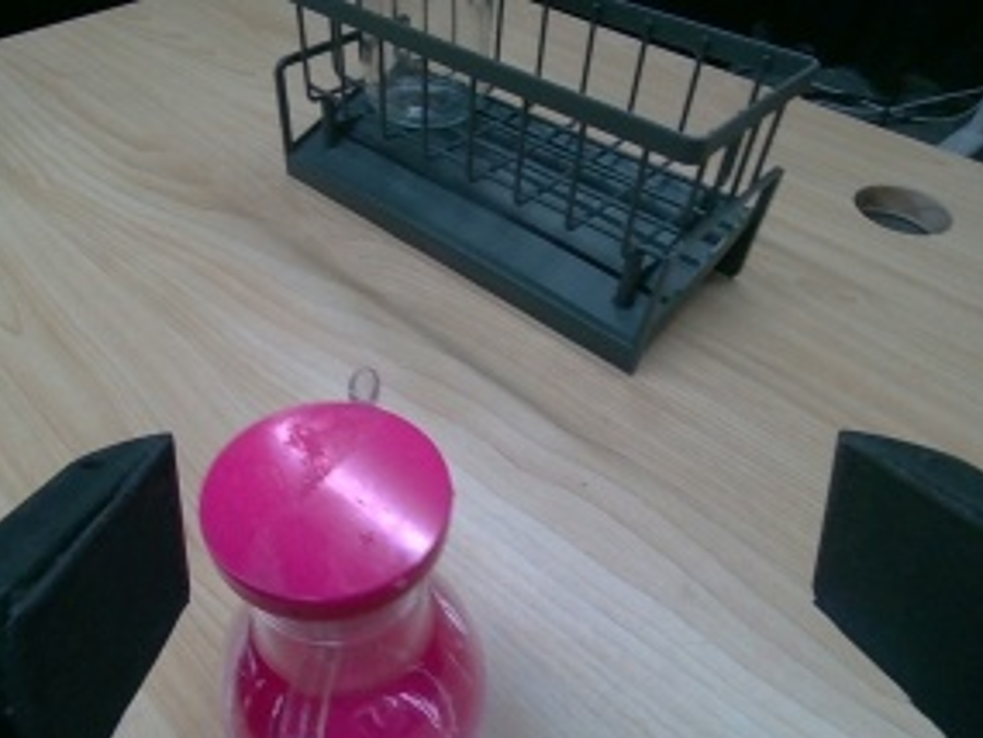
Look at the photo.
**Question:** Would cropping away the right half of the photo leave the pink lid in it?
**Answer:** yes

**Question:** Which way does the pink lid travel if it's shoved inward, toward the photo's middle, right or left?
**Answer:** right

